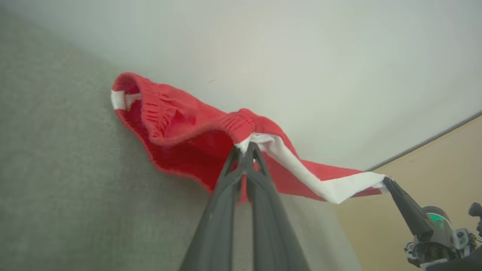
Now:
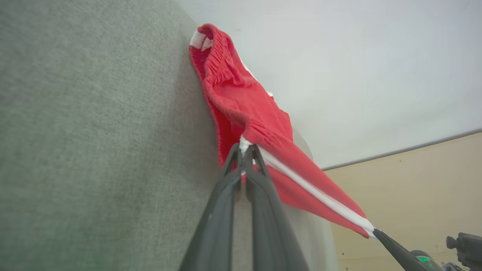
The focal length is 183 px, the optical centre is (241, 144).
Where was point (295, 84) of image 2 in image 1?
[278, 118]
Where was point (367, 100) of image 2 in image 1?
[353, 116]
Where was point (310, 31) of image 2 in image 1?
[279, 69]
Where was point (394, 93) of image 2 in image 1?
[378, 104]
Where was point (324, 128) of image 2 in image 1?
[318, 150]
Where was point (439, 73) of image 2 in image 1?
[416, 76]
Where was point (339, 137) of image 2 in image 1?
[336, 155]
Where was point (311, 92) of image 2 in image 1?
[296, 121]
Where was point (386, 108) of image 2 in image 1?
[374, 119]
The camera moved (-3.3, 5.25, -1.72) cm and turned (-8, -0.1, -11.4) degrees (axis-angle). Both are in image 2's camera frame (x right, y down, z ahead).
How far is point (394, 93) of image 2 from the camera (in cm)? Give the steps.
In image 1: (378, 104)
Lens distortion: too large to triangulate
Estimated depth ≈ 66.0 cm
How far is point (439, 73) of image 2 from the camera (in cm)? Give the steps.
In image 1: (416, 76)
Lens distortion: too large to triangulate
Estimated depth ≈ 58.5 cm
